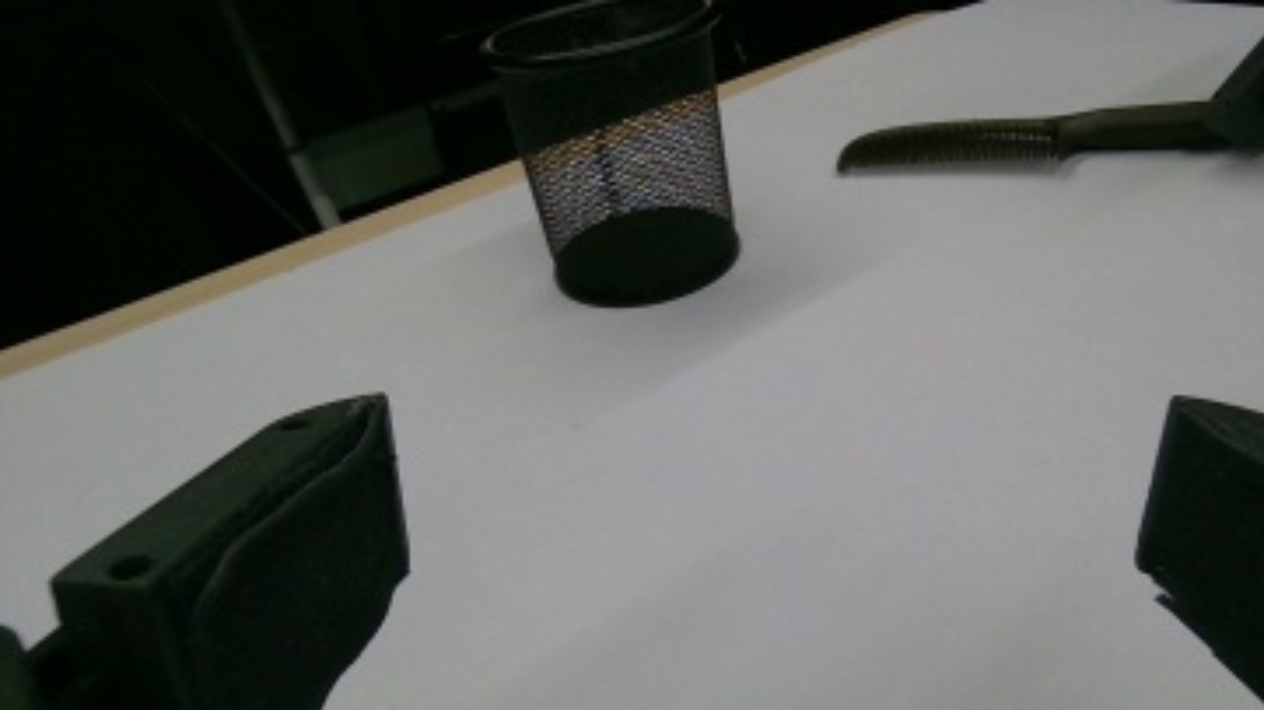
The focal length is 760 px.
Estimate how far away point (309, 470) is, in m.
0.073
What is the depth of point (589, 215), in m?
0.293
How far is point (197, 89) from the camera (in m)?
1.411
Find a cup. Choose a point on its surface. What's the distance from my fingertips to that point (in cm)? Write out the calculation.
Where the fingertips would meet: at (786, 463), depth: about 11.2 cm
Cup: at (600, 64), depth: about 25.6 cm
Ahead = object depth - fingertip depth = 25.6 - 11.2 = 14.4 cm
Right of the fingertips: about -4.9 cm
Down from the fingertips: about -12.6 cm
Total distance = sqrt(ahead^2 + right^2 + down^2) = sqrt(14.4^2 + (-4.9)^2 + (-12.6)^2) = 19.8 cm
